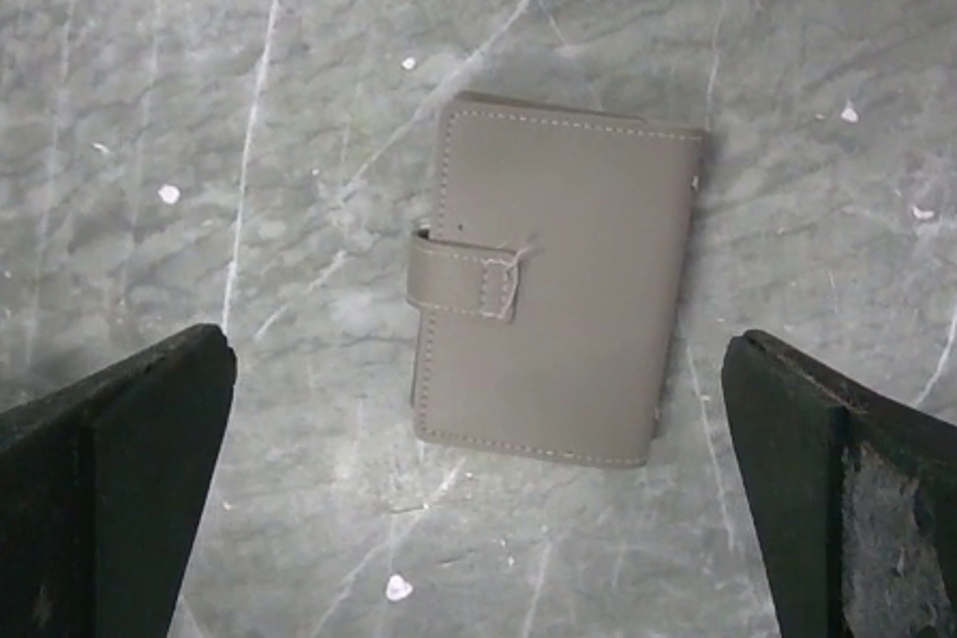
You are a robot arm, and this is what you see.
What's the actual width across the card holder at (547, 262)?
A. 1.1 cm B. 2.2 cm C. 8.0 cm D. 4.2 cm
C

